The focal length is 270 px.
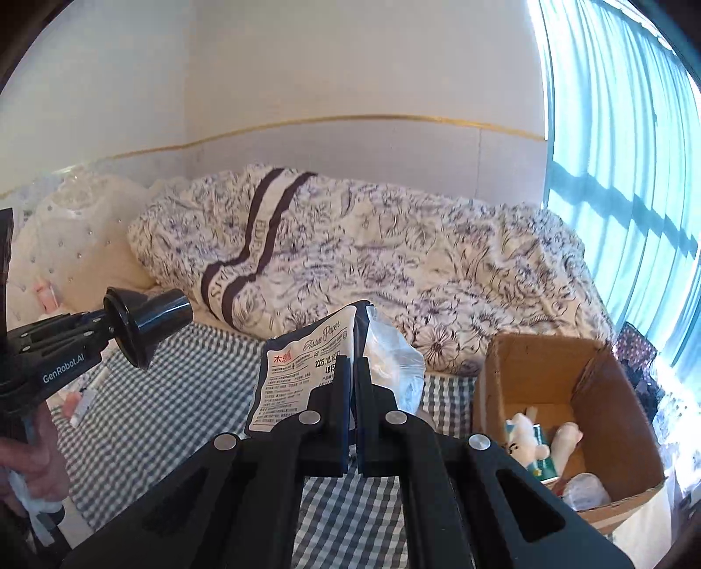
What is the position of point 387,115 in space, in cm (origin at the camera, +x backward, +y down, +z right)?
(-101.7, -80.3, 16.6)

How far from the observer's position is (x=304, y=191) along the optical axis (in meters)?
0.841

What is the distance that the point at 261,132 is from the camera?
47.73 inches

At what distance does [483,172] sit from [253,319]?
108.0 cm

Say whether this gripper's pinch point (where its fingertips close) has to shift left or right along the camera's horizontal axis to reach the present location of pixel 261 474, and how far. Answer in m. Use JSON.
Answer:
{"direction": "left", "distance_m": 0.023}

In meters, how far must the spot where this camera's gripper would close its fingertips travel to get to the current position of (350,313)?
0.029

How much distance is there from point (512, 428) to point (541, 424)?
197 mm

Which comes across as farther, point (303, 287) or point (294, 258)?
point (294, 258)

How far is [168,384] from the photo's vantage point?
1.460ft

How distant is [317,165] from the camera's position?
1.209m

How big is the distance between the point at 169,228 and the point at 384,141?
3.120ft

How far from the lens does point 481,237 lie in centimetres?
62.5

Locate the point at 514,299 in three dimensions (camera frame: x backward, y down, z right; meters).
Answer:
(-0.505, 0.011, 0.352)

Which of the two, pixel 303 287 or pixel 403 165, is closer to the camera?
pixel 303 287

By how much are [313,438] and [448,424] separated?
0.386 meters

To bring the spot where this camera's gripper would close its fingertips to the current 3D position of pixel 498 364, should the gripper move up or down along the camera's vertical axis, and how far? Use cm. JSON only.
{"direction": "down", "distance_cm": 5.1}

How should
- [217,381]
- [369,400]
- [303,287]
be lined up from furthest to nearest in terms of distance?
[303,287]
[217,381]
[369,400]

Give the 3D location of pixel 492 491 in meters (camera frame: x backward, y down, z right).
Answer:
(-0.046, 0.048, 0.035)

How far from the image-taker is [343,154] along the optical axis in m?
1.153

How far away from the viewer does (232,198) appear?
2.781ft

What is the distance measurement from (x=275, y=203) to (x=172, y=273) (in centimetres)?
39.3

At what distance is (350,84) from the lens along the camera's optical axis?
3.248ft

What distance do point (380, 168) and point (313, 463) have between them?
48.87 inches

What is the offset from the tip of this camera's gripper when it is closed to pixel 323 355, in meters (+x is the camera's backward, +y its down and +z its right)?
(-0.010, -0.004, -0.015)

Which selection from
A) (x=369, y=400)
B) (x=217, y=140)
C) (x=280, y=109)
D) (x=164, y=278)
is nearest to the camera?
(x=369, y=400)

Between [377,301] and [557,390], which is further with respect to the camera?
[377,301]

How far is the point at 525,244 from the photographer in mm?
565
